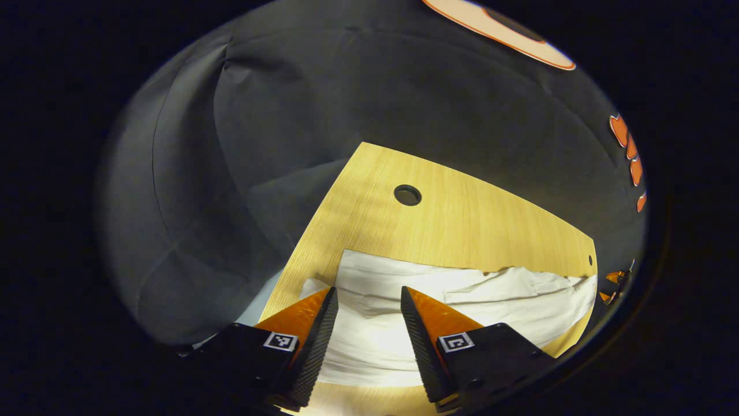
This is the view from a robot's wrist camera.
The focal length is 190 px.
Distance, the trousers @ <462, 294> to the table @ <462, 225> in cm?
The distance separating the trousers @ <462, 294> and the table @ <462, 225> is roughly 15.4 cm.
Need depth of the spot at <309, 126> from the camera. In cm, please.
By my estimate, the spot at <309, 126> is 33.4 cm from the camera.
What distance is there between the spot at <396, 185> and the spot at <441, 275> in cm?
The spot at <441, 275> lies at a distance from the spot at <396, 185> of about 21.7 cm.
Could you work out the distance between the spot at <309, 126> and the spot at <351, 136> in cm?
A straight line from the spot at <309, 126> to the spot at <351, 136> would be 11.3 cm long.
